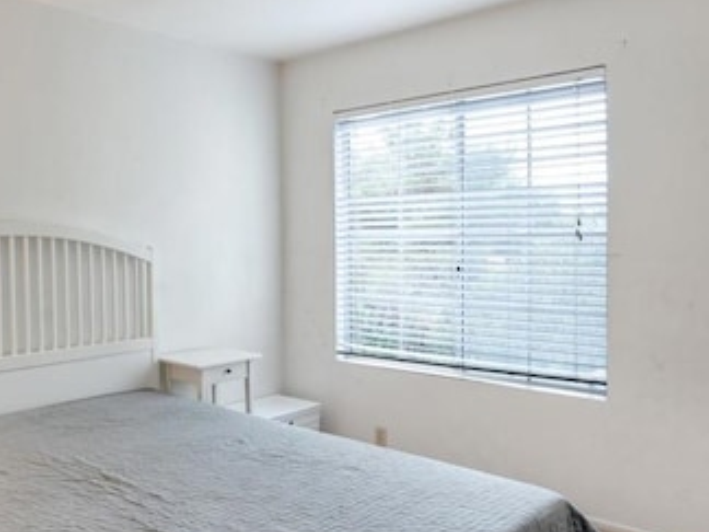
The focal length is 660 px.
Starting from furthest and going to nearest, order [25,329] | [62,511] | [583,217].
[583,217]
[25,329]
[62,511]

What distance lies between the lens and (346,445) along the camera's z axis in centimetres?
251

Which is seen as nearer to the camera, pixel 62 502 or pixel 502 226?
pixel 62 502

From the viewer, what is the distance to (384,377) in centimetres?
397

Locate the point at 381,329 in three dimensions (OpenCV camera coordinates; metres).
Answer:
(0.13, 0.38, 4.06)

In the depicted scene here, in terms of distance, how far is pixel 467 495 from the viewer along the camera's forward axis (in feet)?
6.80

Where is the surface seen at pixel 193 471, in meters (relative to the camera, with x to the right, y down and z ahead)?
(-0.55, 0.70, 2.19)

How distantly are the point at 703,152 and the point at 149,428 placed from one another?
8.42 feet

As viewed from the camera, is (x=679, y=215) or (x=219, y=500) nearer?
(x=219, y=500)

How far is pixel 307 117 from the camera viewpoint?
423cm

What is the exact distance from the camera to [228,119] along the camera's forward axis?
13.0 ft

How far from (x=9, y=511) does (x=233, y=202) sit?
2.51m

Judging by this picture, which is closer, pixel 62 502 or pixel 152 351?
pixel 62 502

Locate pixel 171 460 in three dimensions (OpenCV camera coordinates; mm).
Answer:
(-656, 693, 2281)

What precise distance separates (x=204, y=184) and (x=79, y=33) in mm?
1105

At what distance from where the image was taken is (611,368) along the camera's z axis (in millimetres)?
3301

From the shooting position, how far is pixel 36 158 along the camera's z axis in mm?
2933

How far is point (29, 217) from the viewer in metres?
2.91

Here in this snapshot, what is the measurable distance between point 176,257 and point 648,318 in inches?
91.9

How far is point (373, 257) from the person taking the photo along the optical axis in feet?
13.4

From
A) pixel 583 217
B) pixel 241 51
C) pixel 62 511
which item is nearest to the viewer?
pixel 62 511

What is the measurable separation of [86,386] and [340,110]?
7.23 ft

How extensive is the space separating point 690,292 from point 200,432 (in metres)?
2.14
